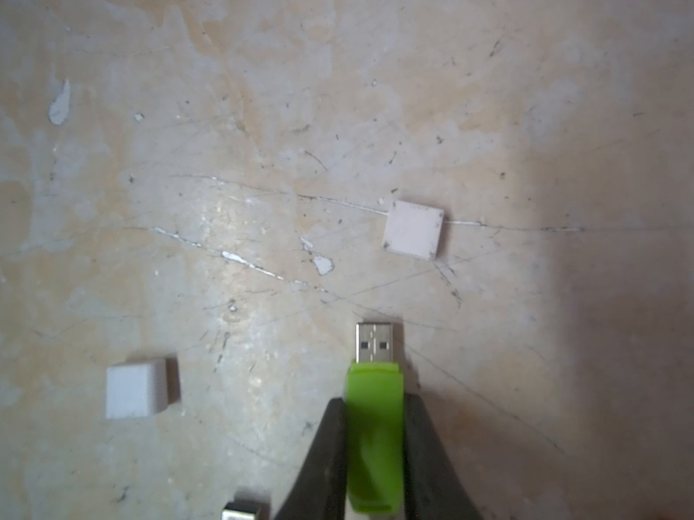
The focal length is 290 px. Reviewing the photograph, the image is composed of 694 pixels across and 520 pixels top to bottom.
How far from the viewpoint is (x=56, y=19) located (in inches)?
4.89

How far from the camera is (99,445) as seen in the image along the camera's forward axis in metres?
0.115

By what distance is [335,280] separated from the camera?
104mm

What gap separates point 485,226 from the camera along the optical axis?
0.317 feet

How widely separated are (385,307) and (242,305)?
2.03 inches

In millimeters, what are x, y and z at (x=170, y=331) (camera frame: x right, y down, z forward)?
(-63, 24, 113)

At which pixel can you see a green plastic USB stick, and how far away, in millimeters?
[374,441], 89 millimeters

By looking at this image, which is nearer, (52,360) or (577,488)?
(577,488)

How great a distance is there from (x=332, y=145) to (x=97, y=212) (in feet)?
0.304

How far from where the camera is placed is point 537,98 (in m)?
0.095

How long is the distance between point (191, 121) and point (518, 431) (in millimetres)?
156

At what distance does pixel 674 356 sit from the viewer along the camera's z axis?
86 mm

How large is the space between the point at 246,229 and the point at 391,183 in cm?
5.5

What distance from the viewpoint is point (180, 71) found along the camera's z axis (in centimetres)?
11.5

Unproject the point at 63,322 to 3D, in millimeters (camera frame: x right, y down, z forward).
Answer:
(-105, 22, 119)

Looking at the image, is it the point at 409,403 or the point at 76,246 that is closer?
the point at 409,403

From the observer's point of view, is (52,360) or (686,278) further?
(52,360)

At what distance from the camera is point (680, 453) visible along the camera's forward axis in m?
0.085
